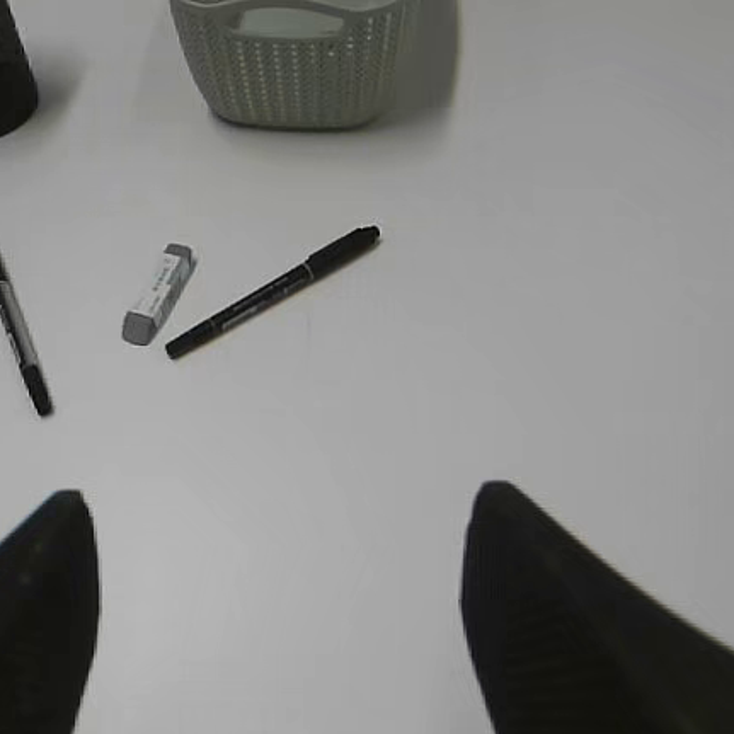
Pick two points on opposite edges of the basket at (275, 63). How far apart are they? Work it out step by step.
True size: about 12.4 cm
Edges: (189, 64), (399, 64)
Apparent size = 399 - 189 = 210 px
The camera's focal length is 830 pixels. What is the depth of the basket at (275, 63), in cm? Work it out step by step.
Distance from the camera = focal length * true size / apparent size = 830 * 12.4 / 210 = 49.0 cm
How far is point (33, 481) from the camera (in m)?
0.394
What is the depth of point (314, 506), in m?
0.378
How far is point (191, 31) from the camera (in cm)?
47.8
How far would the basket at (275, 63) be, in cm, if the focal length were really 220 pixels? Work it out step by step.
Distance from the camera = focal length * true size / apparent size = 220 * 12.4 / 210 = 13.0 cm
